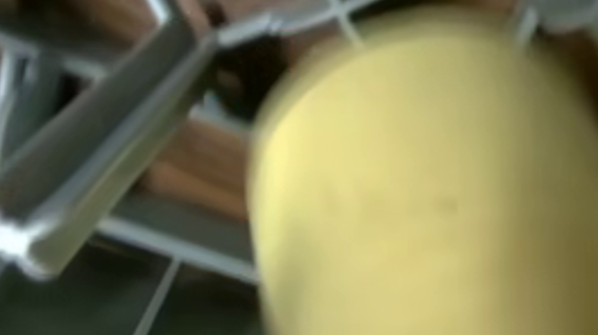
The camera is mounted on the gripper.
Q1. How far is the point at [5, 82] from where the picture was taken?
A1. Roughly 6.8 inches from the viewpoint.

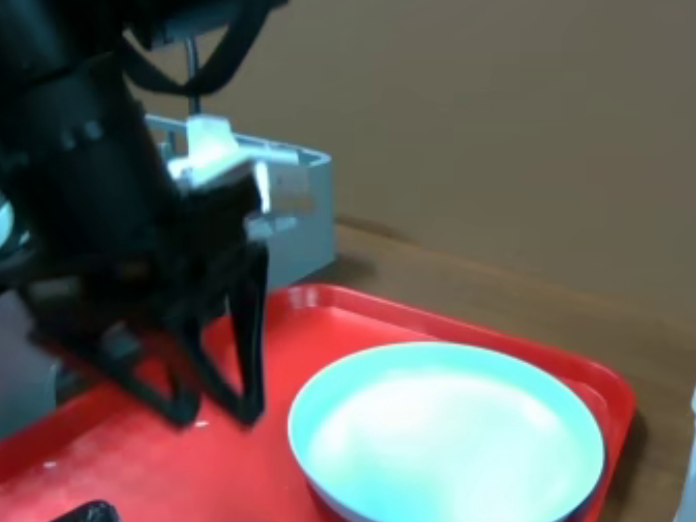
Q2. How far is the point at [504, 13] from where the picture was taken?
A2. Roughly 23.1 inches from the viewpoint.

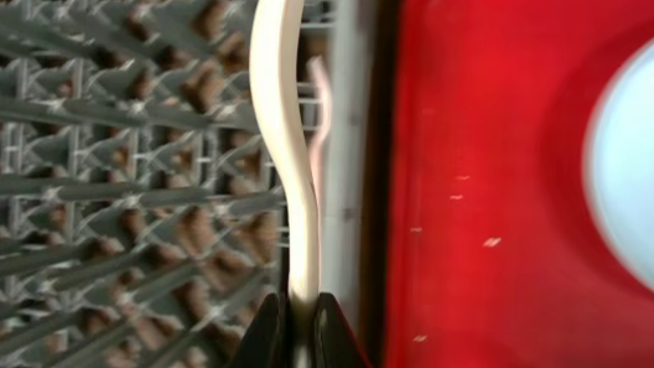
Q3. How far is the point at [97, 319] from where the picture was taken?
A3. Roughly 12.1 inches from the viewpoint.

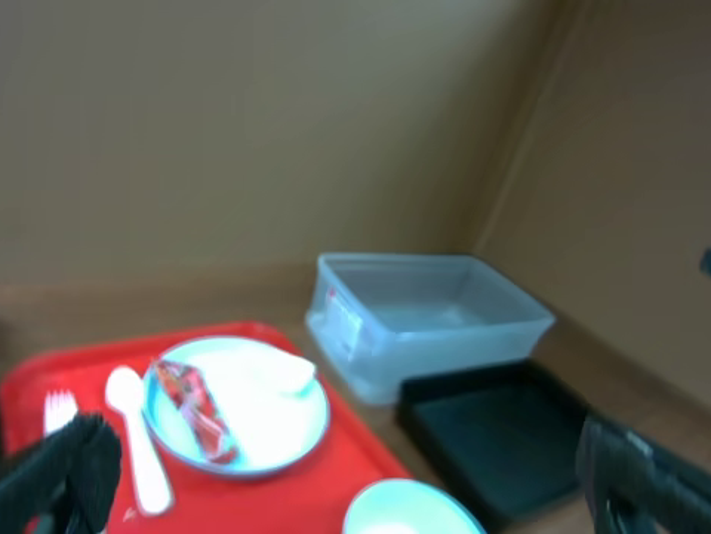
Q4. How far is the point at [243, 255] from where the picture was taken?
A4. Roughly 29.4 inches from the viewpoint.

